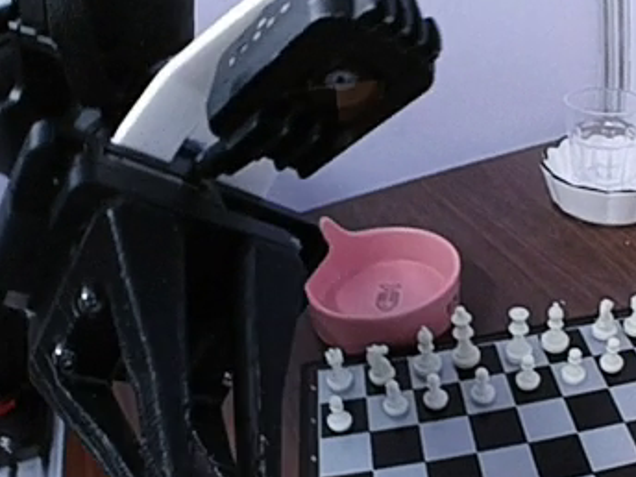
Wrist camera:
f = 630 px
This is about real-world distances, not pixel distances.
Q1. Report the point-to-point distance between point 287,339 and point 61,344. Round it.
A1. about 0.06 m

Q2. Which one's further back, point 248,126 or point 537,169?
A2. point 537,169

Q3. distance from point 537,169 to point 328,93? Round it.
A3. about 0.59 m

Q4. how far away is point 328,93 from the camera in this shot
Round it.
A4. about 0.14 m

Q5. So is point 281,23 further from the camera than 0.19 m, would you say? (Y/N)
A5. N

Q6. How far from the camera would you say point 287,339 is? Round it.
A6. about 0.16 m

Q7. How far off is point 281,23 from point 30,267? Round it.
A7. about 0.10 m

